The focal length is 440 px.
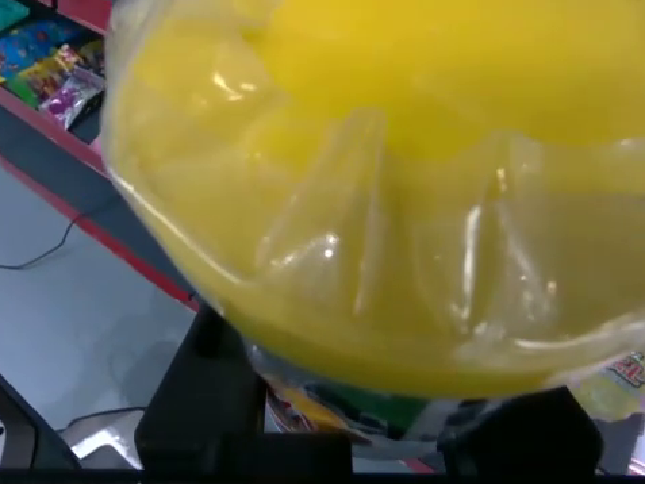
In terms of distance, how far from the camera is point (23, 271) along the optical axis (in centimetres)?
126.9

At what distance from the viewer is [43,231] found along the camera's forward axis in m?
1.318

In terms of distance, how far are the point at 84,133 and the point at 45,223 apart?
1.865ft

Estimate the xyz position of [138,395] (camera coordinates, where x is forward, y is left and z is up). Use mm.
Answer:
(1114, 469, -391)

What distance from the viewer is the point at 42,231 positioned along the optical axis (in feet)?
4.324

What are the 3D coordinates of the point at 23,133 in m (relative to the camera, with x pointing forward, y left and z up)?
(1.395, 0.965, 0.351)

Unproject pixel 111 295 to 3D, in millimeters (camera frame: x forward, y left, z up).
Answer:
(1232, 596, -151)

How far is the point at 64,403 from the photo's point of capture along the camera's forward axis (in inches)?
43.59

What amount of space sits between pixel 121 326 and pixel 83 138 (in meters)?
0.532

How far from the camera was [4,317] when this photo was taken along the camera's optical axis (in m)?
1.210

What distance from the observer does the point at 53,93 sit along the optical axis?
950mm

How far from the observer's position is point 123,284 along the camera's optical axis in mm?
1245

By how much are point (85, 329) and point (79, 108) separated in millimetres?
601

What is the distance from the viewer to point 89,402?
1.108 m

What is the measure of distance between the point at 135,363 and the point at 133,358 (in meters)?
0.014

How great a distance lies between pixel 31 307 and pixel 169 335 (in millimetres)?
417

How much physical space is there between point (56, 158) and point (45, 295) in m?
0.427

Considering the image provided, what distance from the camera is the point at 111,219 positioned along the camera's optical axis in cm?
125.2
